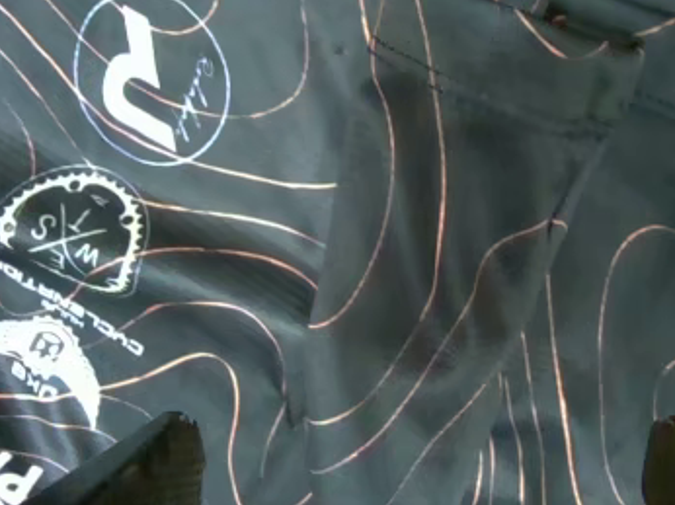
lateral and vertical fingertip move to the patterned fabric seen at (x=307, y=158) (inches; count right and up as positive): (-1, 1)
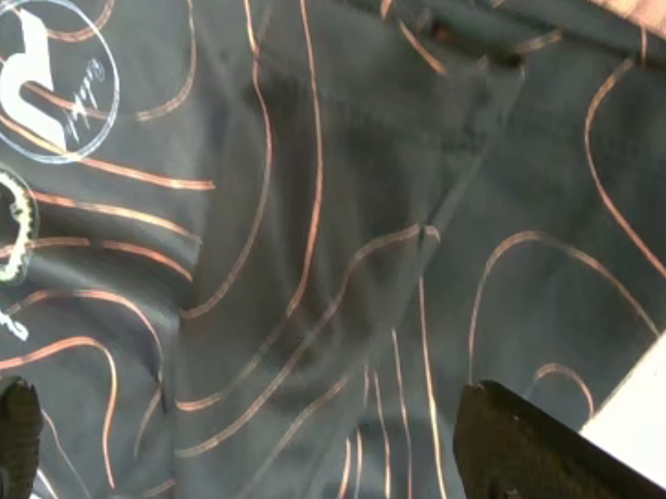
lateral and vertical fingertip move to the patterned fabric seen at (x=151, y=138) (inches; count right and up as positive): (-1, 1)
